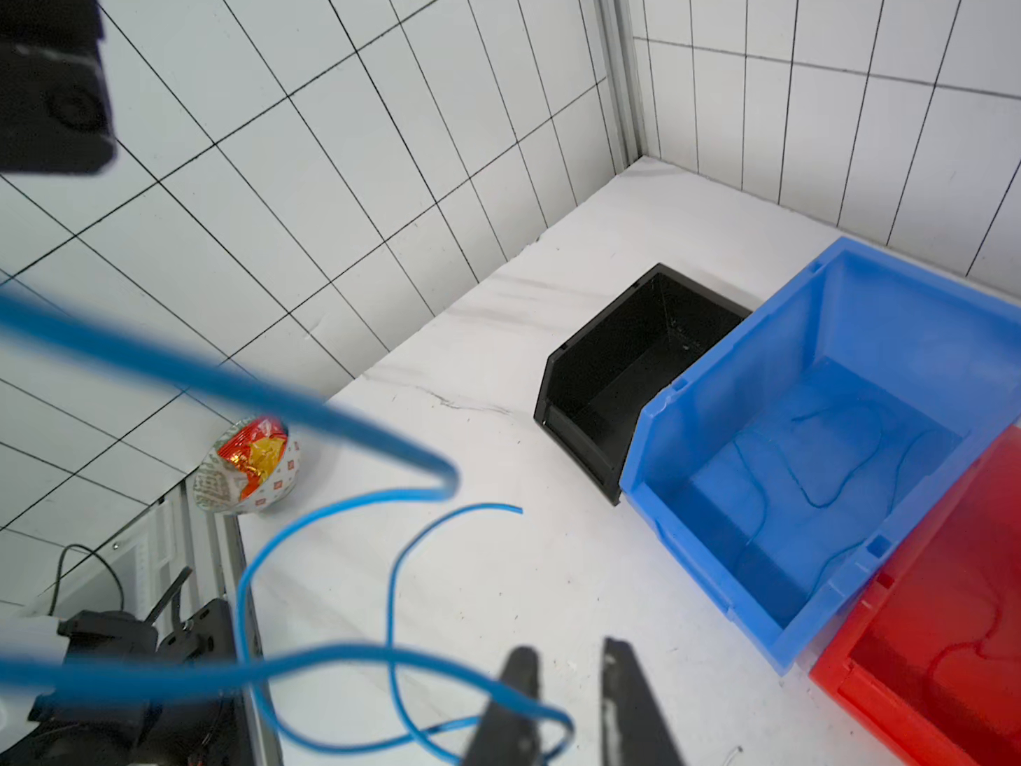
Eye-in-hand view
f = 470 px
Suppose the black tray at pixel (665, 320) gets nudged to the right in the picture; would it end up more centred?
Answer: no
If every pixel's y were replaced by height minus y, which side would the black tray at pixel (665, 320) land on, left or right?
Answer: right
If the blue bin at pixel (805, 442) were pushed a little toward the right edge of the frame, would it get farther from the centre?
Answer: yes
